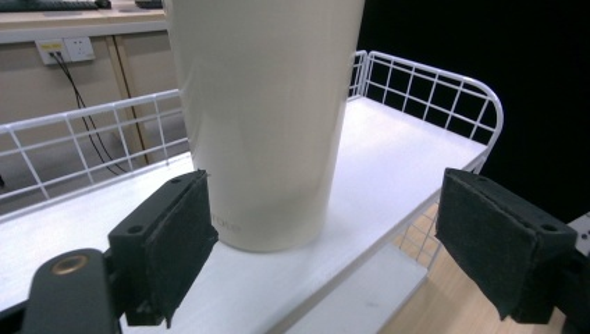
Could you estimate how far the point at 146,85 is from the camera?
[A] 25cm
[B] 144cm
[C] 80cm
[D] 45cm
[B]
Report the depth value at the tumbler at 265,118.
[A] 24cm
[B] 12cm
[B]
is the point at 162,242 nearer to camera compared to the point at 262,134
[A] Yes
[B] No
[A]
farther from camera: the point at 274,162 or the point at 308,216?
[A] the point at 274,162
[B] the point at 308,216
[B]
